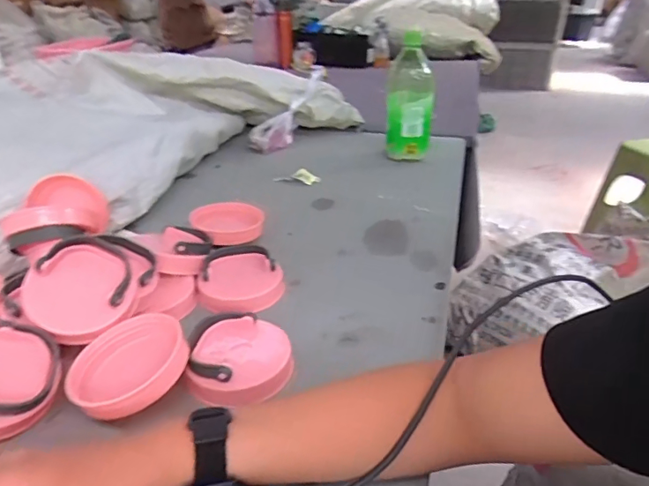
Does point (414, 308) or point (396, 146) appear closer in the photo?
point (414, 308)

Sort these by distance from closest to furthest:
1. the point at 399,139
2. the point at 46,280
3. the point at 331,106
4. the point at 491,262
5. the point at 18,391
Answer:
the point at 18,391
the point at 46,280
the point at 399,139
the point at 331,106
the point at 491,262

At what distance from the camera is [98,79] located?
846mm

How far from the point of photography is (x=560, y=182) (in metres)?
2.46

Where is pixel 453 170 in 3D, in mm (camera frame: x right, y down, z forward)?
(230, -129, 879)

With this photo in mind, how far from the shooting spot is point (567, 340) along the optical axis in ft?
1.00

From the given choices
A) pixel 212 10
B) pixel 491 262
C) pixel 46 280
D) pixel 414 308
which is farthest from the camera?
pixel 212 10

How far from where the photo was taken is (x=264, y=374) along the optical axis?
1.418 ft

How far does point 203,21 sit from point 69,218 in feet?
6.46

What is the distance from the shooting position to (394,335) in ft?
1.63

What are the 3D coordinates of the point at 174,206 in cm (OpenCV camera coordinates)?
(-23.7, -5.7, 77.9)

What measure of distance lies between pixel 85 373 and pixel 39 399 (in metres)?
0.04

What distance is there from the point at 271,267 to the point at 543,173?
235.0cm

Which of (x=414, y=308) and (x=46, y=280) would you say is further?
(x=414, y=308)

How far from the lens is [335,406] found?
0.35m

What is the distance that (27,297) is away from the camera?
435 millimetres

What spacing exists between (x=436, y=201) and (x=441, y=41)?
118.8 centimetres

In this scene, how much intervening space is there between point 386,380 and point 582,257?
1.16 meters

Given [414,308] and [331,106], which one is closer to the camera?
[414,308]

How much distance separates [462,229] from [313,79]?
0.47 meters

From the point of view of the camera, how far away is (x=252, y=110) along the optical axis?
1.00 meters

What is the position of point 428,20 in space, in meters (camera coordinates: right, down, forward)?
(0.377, -0.802, 1.779)

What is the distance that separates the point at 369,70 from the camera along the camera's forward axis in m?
1.60
